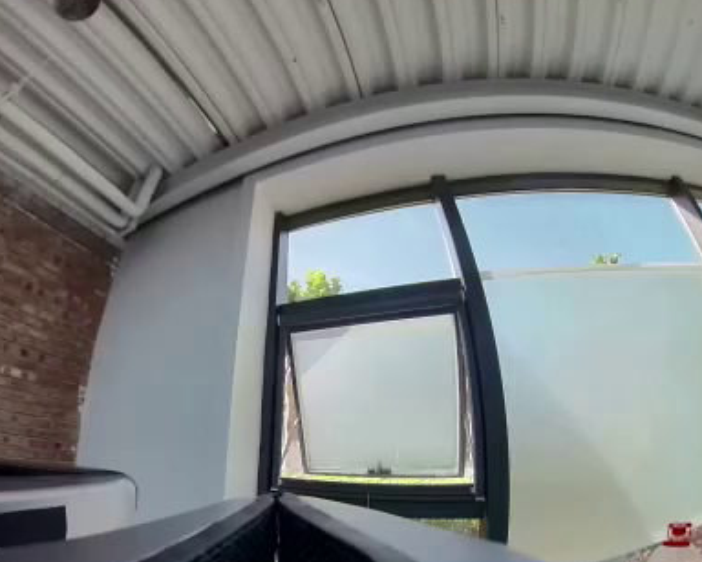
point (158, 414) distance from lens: 0.889 metres
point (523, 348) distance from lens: 1.120 metres
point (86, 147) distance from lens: 1.236 metres
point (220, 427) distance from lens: 0.811 metres
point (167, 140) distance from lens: 1.445 metres
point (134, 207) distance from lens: 1.352 metres
